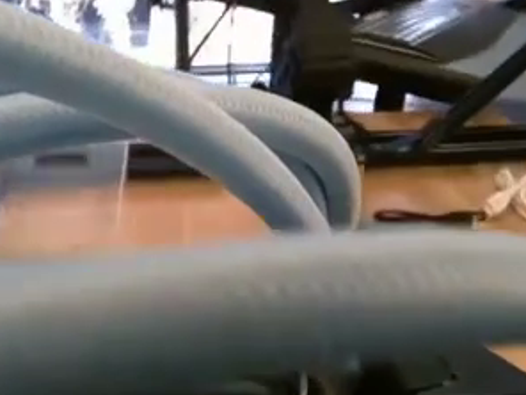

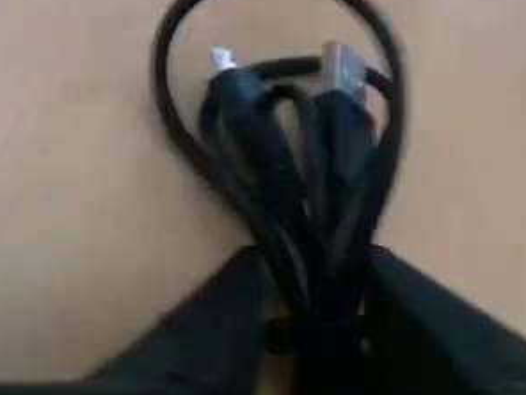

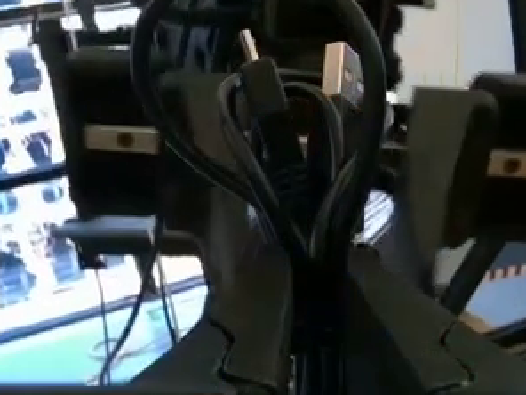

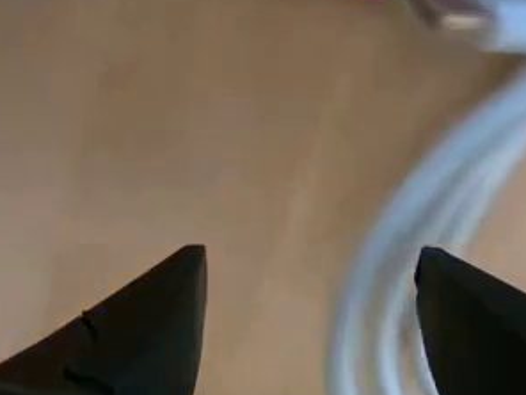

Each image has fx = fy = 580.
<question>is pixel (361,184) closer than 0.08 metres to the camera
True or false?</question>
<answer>false</answer>
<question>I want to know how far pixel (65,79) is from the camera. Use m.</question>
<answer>around 0.114 metres</answer>
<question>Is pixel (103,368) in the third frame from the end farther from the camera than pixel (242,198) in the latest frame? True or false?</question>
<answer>false</answer>
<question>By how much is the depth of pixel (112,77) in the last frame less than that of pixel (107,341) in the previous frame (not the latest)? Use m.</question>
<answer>2.749 metres</answer>
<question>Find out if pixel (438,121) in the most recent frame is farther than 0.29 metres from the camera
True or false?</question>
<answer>false</answer>
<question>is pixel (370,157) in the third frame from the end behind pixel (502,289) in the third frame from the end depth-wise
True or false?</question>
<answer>false</answer>
